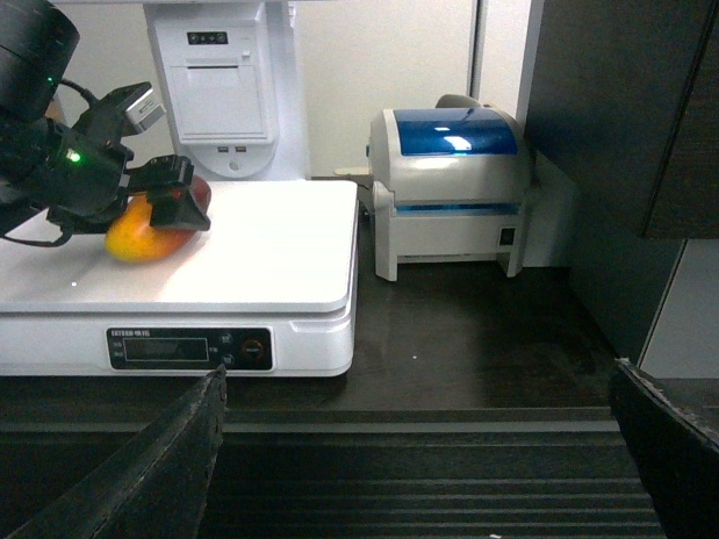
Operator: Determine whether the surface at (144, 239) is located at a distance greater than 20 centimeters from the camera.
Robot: Yes.
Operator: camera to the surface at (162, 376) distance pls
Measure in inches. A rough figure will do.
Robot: Its depth is about 16 inches.
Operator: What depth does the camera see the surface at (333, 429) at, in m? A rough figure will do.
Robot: The camera is 0.39 meters from the surface at (333, 429).
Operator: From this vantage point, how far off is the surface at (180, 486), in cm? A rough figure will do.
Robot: Around 8 centimeters.
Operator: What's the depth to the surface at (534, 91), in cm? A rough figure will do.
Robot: About 47 centimeters from the camera.
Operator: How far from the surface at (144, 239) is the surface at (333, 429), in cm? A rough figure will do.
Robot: Estimated: 22 centimeters.
